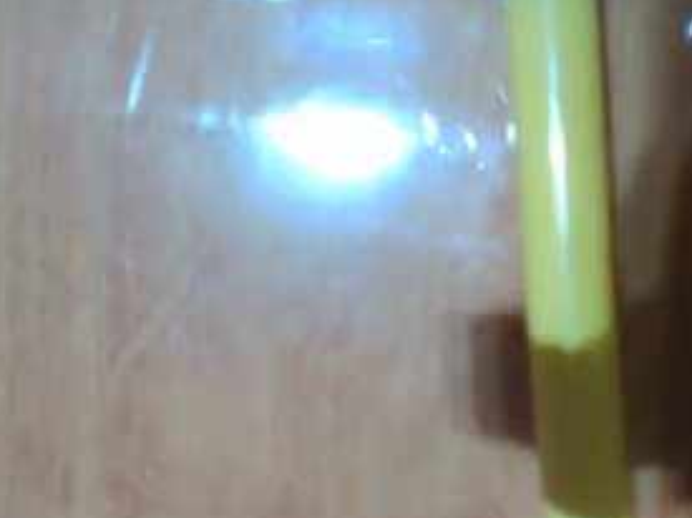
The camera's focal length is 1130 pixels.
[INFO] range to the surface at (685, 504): 25.9 cm
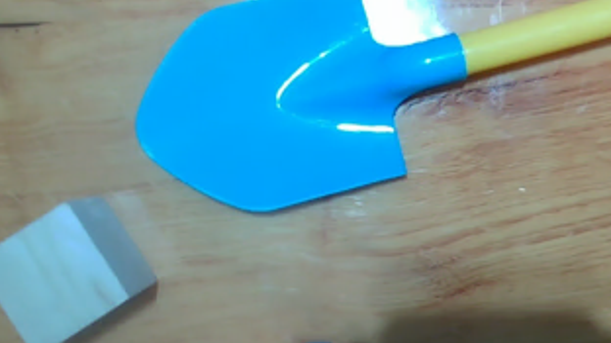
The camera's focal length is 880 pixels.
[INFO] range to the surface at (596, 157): 41.6 cm
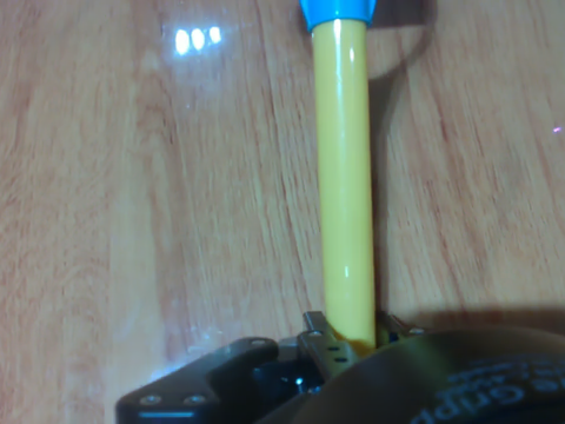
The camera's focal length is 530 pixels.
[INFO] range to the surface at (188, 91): 31.7 cm
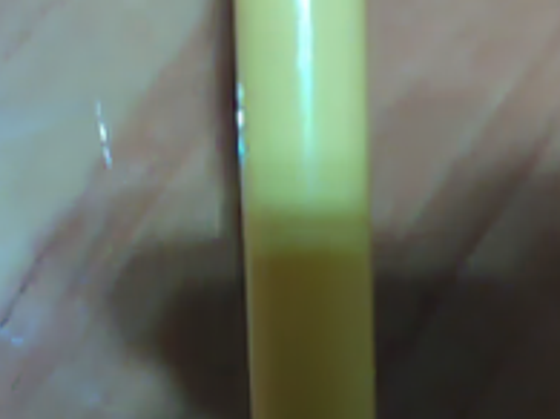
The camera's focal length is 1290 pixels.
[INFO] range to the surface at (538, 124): 29.3 cm
